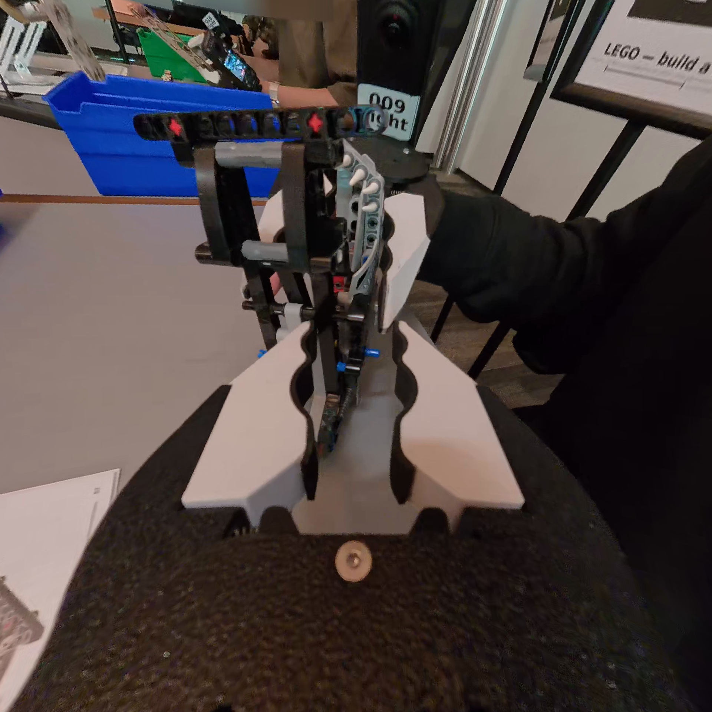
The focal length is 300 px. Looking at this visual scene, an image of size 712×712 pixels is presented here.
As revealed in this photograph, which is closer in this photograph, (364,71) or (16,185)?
(364,71)

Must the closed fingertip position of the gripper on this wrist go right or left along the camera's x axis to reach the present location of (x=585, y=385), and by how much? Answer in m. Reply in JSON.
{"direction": "right", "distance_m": 0.171}

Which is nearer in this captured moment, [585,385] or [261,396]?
[261,396]

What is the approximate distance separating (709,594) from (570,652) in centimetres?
16.5

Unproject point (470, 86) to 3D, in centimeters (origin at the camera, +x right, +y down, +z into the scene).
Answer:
(115.2, -272.2, 301.9)

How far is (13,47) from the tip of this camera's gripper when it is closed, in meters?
1.107

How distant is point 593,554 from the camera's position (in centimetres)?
5.4

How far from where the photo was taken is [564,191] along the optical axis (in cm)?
220.6

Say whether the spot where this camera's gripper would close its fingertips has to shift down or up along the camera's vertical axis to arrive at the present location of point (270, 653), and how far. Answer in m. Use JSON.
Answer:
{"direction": "down", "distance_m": 0.055}

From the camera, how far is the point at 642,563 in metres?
0.149

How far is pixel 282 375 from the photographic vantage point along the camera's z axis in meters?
0.098

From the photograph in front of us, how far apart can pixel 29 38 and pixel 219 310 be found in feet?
3.414

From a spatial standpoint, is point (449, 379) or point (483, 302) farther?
point (483, 302)

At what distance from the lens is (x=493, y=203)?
27.6cm

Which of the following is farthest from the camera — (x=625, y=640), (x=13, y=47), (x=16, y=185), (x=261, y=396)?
(x=13, y=47)

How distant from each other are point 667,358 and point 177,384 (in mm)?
323

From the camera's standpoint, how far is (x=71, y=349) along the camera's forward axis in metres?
0.237

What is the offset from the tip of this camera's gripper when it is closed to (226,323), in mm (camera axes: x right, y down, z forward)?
(-121, -16, 127)

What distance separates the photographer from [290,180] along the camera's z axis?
97 mm

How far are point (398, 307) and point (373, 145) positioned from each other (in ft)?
0.452

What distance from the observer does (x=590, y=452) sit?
0.633 feet

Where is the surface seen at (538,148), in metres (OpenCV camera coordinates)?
(1.445, -1.645, 2.369)

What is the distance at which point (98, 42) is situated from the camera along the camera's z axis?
3.942m

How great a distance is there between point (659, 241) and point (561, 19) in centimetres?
61.4

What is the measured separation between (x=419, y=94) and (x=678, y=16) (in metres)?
0.473

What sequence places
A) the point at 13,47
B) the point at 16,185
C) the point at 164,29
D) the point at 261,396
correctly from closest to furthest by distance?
the point at 261,396, the point at 16,185, the point at 13,47, the point at 164,29

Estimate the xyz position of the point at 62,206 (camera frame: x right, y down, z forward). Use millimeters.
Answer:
(-370, -189, 377)
